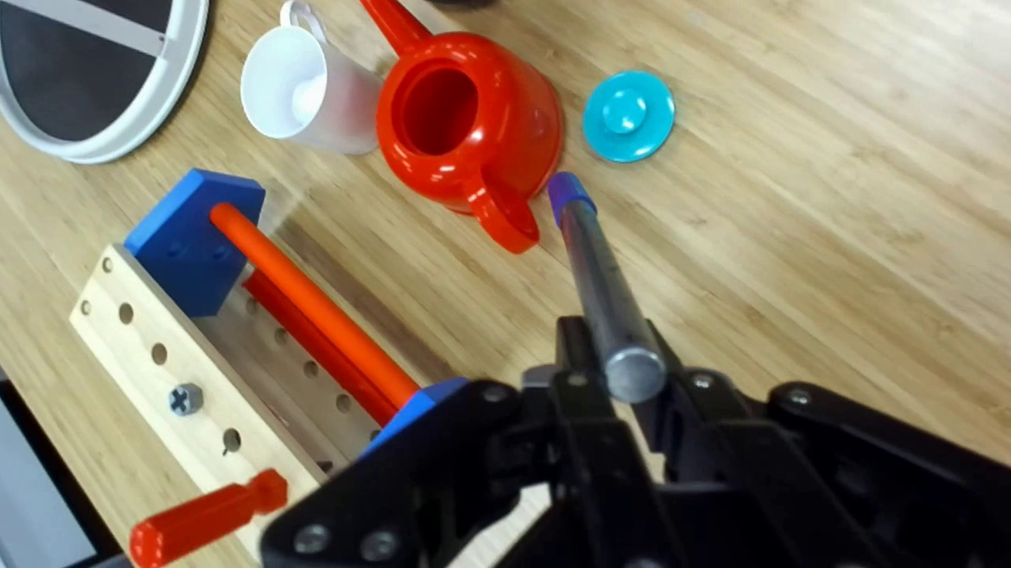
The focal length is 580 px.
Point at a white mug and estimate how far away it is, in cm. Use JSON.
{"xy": [340, 111], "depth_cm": 37.9}
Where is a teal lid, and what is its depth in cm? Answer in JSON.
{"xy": [628, 115], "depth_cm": 35.8}
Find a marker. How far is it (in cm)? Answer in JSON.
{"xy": [604, 277], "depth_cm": 17.2}
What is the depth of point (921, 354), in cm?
31.7
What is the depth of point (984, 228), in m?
0.31
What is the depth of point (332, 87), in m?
0.36
